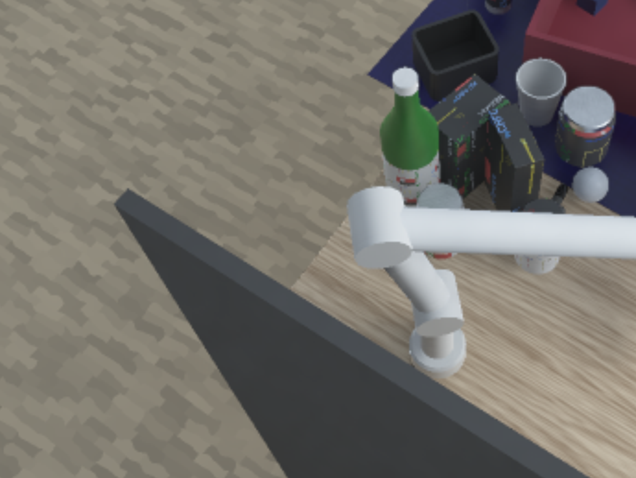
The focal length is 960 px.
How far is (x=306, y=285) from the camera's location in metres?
1.352

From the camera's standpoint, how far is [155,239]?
0.917m

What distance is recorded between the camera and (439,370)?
123.7 cm

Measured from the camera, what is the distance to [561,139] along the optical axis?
4.426 feet

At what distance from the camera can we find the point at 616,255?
37.89 inches

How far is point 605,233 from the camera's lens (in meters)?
0.951

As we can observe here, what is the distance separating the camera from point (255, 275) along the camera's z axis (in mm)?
857

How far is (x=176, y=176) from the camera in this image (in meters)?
2.199

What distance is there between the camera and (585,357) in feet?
4.108
